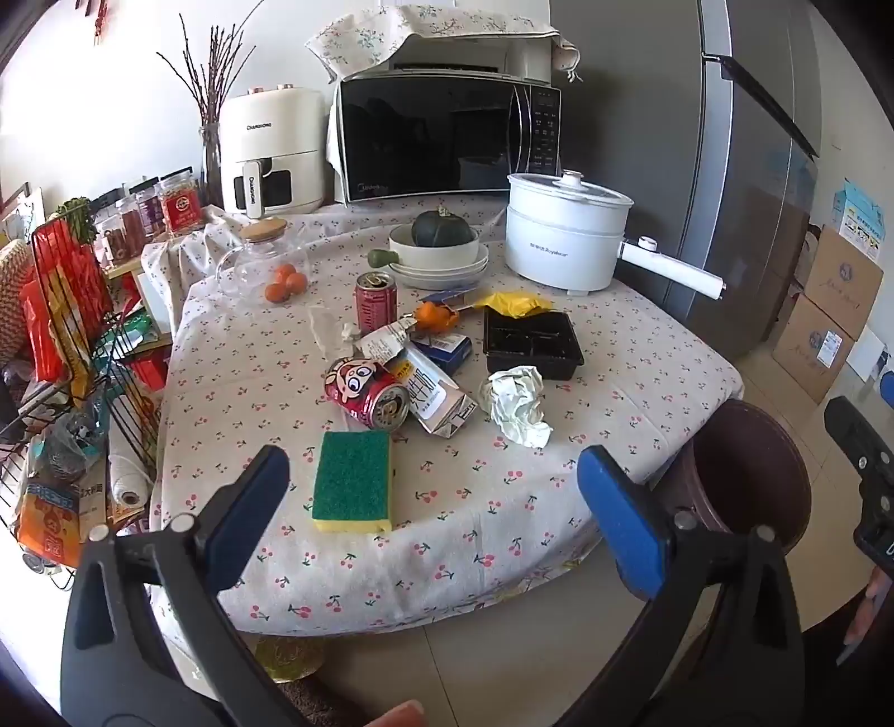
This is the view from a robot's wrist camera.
Q1. After exchanging the positions of the green sponge and the drink can seen at (377, 288), would the camera see the drink can seen at (377, 288) as the more distant of the two?
A1. No

Q2. Sliding a ruler held flat across the picture from its top edge downward, which of the green sponge or the drink can seen at (377, 288) does the ruler reach first?
A2. The drink can

